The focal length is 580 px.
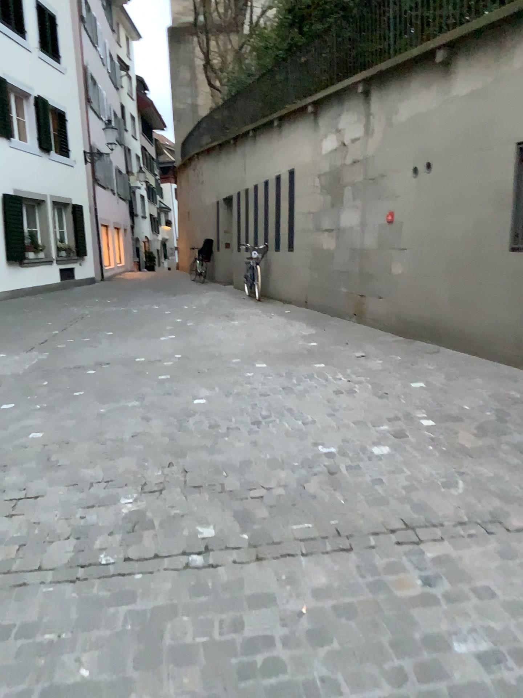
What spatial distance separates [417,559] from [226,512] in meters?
0.90

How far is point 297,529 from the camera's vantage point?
8.19 ft

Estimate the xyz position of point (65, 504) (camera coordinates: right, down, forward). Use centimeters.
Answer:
(-97, 81, 287)

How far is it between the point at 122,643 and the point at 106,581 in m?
0.39

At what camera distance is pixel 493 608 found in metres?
1.89

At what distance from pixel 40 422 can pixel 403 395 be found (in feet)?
8.88

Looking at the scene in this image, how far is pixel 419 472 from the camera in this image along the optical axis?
3.00 metres

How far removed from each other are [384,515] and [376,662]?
3.05 feet

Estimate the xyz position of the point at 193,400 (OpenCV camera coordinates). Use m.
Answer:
(-0.53, 0.47, 4.56)

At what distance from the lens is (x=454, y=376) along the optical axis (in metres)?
4.92

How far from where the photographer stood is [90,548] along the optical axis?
7.99 ft

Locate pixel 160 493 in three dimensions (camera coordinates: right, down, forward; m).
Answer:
(-0.51, 0.77, 2.93)

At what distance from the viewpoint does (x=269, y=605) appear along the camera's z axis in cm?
198

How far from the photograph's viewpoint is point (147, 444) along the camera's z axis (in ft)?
12.0

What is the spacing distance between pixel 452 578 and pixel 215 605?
850mm

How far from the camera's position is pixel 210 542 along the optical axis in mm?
2422

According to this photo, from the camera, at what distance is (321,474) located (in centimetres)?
305

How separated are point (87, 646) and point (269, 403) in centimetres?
268
